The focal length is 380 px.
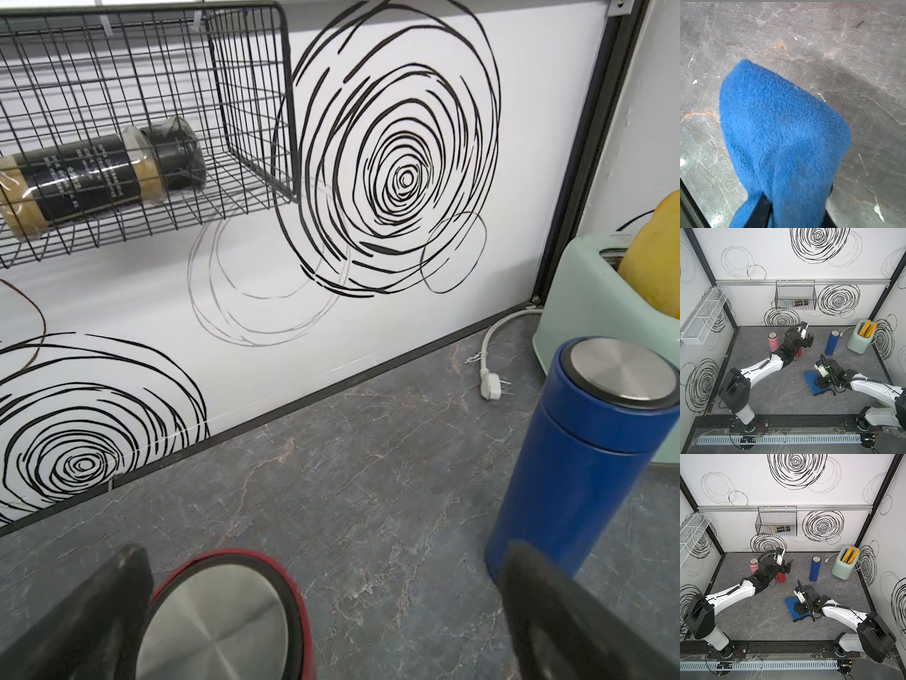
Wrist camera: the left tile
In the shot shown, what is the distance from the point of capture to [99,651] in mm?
74

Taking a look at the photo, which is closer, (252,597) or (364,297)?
(252,597)

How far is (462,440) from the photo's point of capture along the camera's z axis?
1.515 feet

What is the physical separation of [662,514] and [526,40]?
0.505 metres

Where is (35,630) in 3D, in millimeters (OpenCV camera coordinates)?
(-55, 49, 65)

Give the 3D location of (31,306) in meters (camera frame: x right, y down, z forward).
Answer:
(-0.288, -0.028, 0.342)

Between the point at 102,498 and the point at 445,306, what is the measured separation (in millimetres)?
529

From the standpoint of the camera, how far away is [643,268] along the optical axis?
404 mm

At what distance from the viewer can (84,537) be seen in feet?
1.265

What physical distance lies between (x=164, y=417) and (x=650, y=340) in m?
0.517

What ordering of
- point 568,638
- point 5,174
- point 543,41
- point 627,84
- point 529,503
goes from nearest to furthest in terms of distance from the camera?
point 568,638
point 5,174
point 529,503
point 543,41
point 627,84

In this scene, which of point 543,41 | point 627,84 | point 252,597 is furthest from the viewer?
point 627,84

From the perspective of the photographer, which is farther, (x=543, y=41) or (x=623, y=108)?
(x=623, y=108)

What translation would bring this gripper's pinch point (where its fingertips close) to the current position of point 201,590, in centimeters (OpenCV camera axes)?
(-4.7, 3.5, 4.3)

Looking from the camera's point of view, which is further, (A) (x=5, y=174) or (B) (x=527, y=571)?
(A) (x=5, y=174)

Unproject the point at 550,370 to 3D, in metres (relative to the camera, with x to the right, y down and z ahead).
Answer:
(0.126, 0.017, 0.234)

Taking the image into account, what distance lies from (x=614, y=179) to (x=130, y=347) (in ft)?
2.272

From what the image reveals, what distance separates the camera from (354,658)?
0.990 ft

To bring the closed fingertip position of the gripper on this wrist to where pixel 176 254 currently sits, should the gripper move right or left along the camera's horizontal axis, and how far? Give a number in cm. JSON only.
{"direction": "left", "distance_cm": 16.5}

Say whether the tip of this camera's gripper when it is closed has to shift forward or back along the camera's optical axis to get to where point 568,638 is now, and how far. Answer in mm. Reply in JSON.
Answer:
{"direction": "back", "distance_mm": 22}

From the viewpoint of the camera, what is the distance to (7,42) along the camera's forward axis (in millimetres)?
247

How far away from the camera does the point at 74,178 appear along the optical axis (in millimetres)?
192

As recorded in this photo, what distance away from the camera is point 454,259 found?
1.914ft

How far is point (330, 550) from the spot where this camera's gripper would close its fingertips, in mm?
306

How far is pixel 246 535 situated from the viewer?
0.382 meters

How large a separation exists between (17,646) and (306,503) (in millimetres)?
365

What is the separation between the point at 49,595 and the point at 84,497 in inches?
4.59
